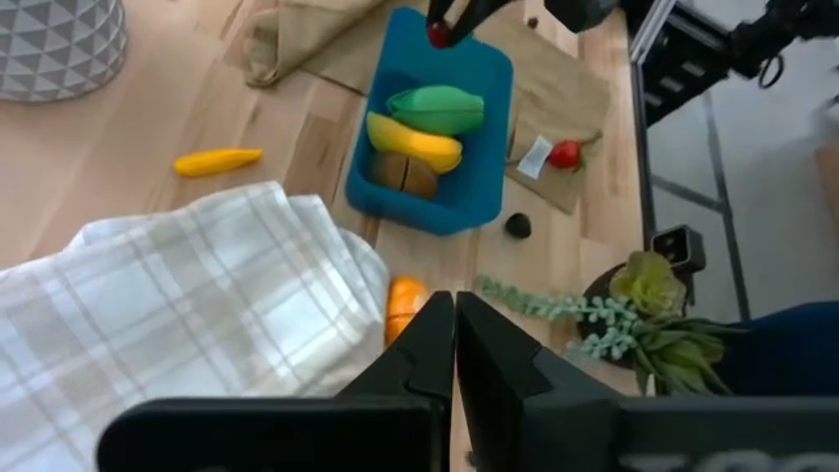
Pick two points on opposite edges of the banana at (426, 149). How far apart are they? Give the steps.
Physical size ≈ 8.9 cm
Edges: (367, 129), (459, 160)
Size in pixels = √((459 − 367)² + (160 − 129)²) = 97 px
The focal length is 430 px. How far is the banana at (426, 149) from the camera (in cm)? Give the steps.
Distance from the camera = focal length × physical size ÷ size in pixels = 430 × 8.9 ÷ 97 = 39.5 cm
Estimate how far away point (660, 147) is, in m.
2.03
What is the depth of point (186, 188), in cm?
32.1
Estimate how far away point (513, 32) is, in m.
0.53
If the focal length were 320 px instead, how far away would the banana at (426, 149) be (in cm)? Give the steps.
Distance from the camera = focal length × physical size ÷ size in pixels = 320 × 8.9 ÷ 97 = 29.4 cm
